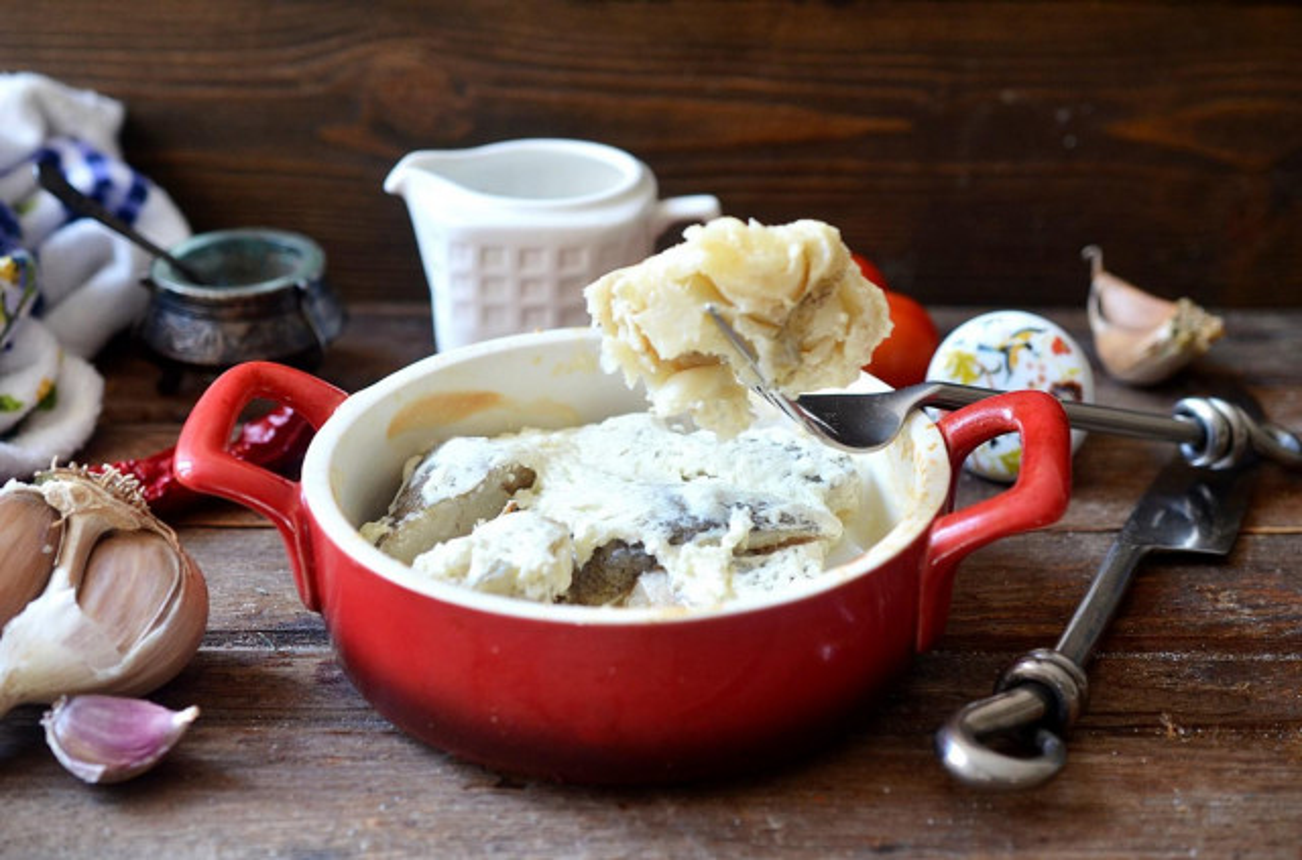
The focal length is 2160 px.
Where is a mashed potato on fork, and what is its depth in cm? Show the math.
Location: (757, 299)
Edges: (603, 336), (883, 295)
Apparent size = √((883 − 603)² + (336 − 295)²) = 283 px
Actual size ≈ 6.1 cm
Depth = focal length × actual size ÷ apparent size = 2160 × 6.1 ÷ 283 = 46.6 cm
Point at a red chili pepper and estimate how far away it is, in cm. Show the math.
Location: (247, 446)
Edges: (141, 486), (312, 430)
Apparent size = √((312 − 141)² + (486 − 430)²) = 180 px
Actual size ≈ 4.7 cm
Depth = focal length × actual size ÷ apparent size = 2160 × 4.7 ÷ 180 = 56.4 cm
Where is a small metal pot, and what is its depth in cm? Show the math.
Location: (243, 301)
Edges: (145, 314), (334, 293)
Apparent size = √((334 − 145)² + (314 − 293)²) = 190 px
Actual size ≈ 5.3 cm
Depth = focal length × actual size ÷ apparent size = 2160 × 5.3 ÷ 190 = 60.3 cm
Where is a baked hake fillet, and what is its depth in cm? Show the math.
Location: (623, 515)
Edges: (363, 527), (859, 503)
Apparent size = √((859 − 363)² + (527 − 503)²) = 497 px
Actual size ≈ 11.0 cm
Depth = focal length × actual size ÷ apparent size = 2160 × 11.0 ÷ 497 = 47.8 cm
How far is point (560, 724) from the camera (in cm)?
43.8
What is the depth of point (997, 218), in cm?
68.5
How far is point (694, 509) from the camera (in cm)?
47.7
